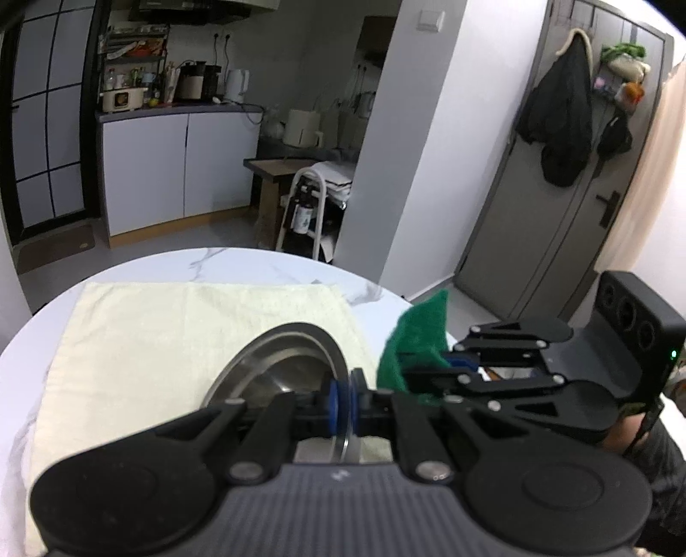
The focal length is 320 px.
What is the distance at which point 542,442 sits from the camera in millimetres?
63

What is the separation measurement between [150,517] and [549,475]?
0.08 m

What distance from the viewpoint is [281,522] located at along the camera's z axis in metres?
0.04

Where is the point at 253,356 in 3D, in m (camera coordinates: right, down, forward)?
(-0.054, 0.031, 0.192)

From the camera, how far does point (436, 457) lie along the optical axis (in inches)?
2.59

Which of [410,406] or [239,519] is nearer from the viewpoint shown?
[239,519]

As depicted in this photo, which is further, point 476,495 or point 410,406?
point 410,406

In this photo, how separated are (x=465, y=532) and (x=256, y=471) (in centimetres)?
4.3

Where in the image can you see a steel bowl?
(279, 369)

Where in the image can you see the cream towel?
(172,334)

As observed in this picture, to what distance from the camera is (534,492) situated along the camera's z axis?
0.157ft

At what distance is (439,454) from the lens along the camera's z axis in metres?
0.07

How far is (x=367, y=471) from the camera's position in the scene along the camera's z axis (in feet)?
0.20

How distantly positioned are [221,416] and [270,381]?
109 mm

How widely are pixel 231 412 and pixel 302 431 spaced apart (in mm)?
24

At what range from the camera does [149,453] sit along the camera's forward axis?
0.186ft

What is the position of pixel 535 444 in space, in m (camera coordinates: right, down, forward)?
(0.048, 0.034, 0.062)

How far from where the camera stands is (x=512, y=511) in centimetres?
4.5
